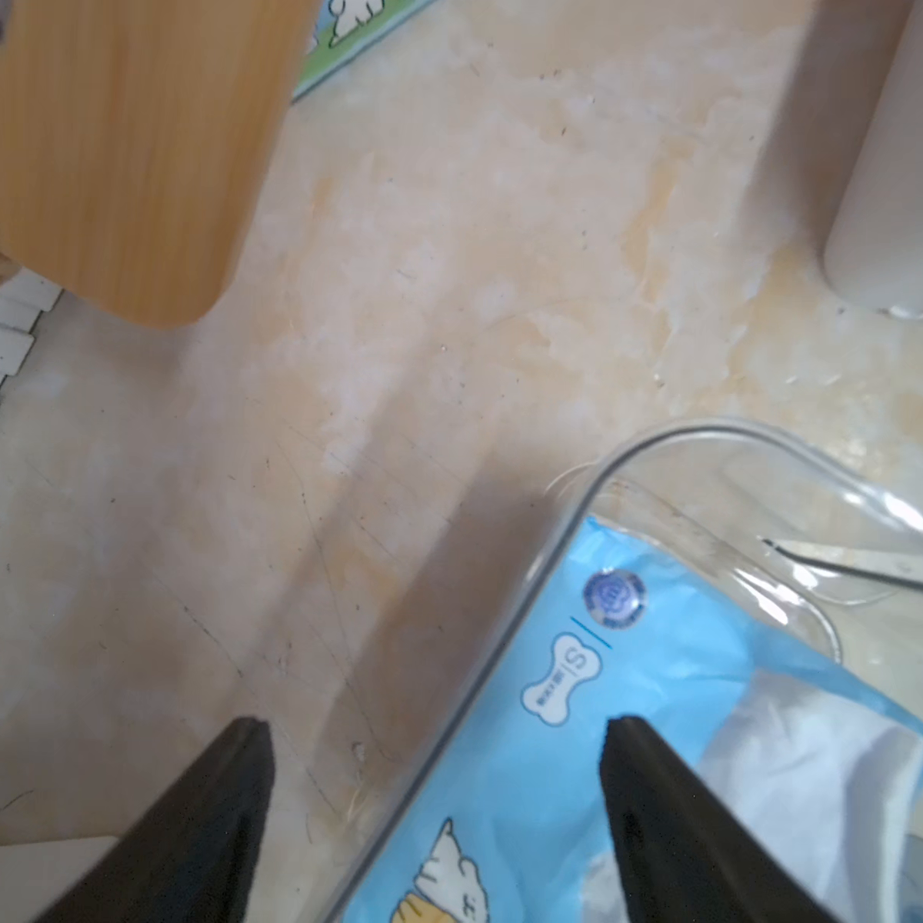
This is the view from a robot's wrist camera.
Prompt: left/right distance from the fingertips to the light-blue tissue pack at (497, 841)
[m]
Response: Roughly 0.017m to the right.

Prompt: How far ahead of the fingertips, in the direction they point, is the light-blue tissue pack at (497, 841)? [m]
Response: 0.014m along the approach axis.

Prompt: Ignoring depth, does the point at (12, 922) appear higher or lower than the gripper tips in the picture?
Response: In the picture, the point at (12, 922) appears lower than the gripper tips.

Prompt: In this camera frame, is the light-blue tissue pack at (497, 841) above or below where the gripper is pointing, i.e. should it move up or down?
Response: Head down to aim at the light-blue tissue pack at (497, 841).

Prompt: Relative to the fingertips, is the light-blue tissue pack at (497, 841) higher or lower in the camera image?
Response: The light-blue tissue pack at (497, 841) is lower in the camera image.

